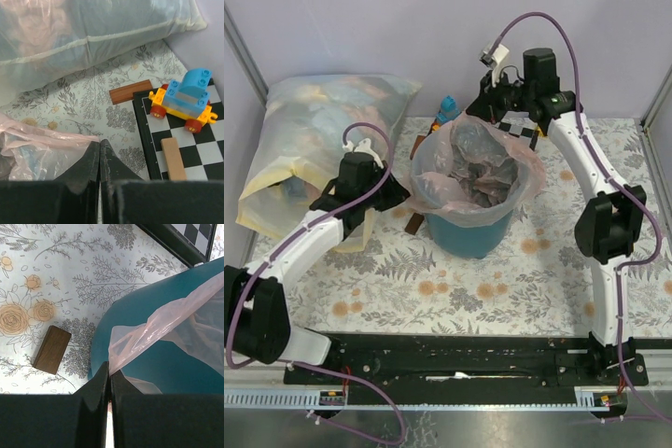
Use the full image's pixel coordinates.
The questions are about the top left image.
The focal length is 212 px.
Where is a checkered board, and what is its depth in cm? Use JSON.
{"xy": [205, 153], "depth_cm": 35.9}
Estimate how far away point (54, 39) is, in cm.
32.0
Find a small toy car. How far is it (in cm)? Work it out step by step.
Location: (185, 100)
Edges: (151, 107), (208, 99)
Size in the image = sqrt((208 - 151)**2 + (107 - 99)**2) = 58 px
True size ~ 9.5 cm
Distance = focal length * true size / size in the image = 212 * 9.5 / 58 = 34.7 cm
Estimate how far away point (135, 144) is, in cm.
41.6
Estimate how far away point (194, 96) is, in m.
0.304
